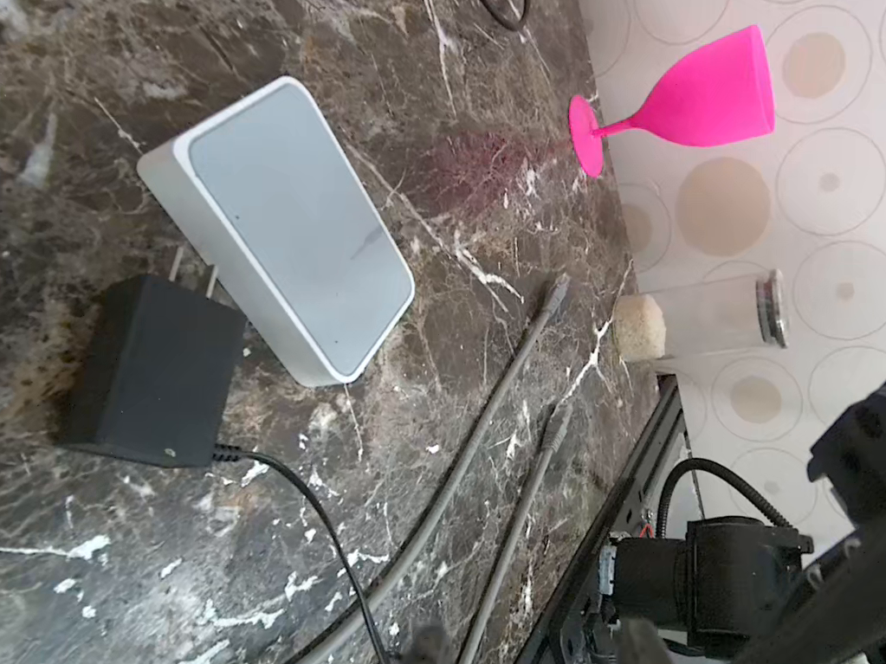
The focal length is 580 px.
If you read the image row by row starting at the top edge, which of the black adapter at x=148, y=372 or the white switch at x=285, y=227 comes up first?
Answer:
The white switch
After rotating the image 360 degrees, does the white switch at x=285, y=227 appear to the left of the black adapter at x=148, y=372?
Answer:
No
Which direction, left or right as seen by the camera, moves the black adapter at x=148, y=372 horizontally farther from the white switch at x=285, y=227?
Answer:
Left
